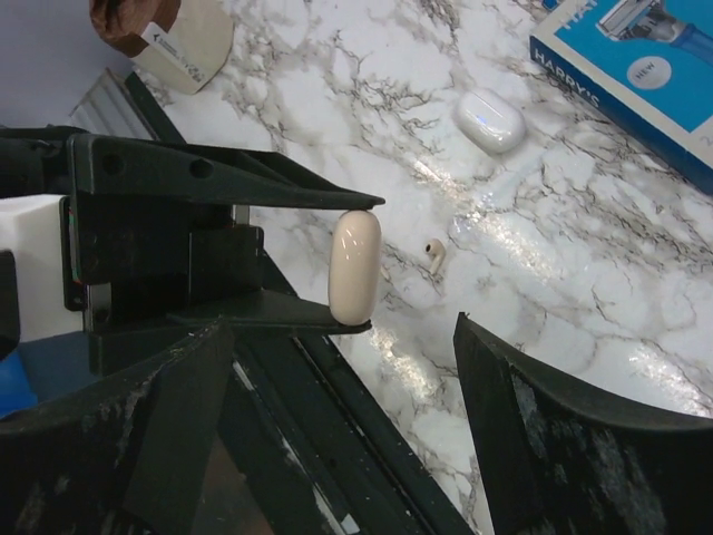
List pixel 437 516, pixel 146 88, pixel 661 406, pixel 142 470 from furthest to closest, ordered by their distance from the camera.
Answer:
pixel 146 88
pixel 437 516
pixel 661 406
pixel 142 470

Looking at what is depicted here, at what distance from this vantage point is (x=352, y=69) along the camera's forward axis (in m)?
0.47

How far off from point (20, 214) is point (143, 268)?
0.05 metres

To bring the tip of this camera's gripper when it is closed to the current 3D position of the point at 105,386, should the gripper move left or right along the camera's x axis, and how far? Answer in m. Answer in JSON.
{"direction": "left", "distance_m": 0.048}

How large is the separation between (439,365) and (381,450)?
0.09 m

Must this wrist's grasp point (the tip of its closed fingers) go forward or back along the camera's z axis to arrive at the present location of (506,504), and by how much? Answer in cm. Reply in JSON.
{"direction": "back", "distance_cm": 5.3}

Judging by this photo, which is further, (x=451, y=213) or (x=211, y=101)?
(x=211, y=101)

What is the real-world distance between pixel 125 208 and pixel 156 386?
11.8cm

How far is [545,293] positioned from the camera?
353 millimetres

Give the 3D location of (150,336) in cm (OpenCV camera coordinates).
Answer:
(-9.0, 2.9, 18.9)

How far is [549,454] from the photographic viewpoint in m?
0.07

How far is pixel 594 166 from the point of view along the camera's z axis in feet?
1.16

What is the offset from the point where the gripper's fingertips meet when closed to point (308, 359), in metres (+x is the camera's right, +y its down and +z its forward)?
(-0.044, 0.068, 0.278)

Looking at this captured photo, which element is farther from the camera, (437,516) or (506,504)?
(437,516)

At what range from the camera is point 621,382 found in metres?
0.32

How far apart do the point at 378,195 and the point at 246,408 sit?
25.0 centimetres

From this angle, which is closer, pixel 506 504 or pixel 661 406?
pixel 506 504

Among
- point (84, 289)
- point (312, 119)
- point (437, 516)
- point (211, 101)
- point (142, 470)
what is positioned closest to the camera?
point (142, 470)

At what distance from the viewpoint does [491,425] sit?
0.11 m

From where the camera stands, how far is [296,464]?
0.41m

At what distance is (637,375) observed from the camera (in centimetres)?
31.8

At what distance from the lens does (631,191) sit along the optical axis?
341 mm

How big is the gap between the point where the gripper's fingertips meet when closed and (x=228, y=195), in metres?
0.08

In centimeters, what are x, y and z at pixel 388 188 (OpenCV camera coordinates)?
(2.8, -7.8, 42.5)

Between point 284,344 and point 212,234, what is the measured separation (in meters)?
0.23

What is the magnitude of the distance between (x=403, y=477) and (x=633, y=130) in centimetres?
33.8

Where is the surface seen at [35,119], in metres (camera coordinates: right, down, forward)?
(-0.472, -0.218, 0.629)
